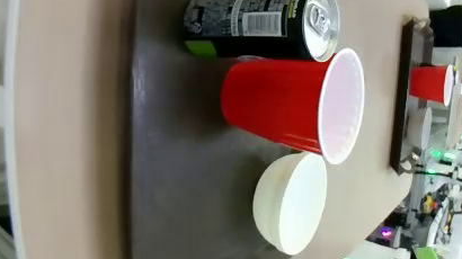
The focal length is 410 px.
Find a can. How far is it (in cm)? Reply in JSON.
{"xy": [290, 23], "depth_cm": 25.1}
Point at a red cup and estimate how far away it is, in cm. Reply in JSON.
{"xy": [305, 106], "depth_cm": 30.3}
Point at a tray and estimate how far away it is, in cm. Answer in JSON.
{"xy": [197, 168], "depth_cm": 34.5}
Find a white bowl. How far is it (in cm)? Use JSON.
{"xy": [290, 194], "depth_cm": 39.9}
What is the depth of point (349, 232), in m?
0.767
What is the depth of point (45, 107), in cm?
21.6
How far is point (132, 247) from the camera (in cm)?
28.2
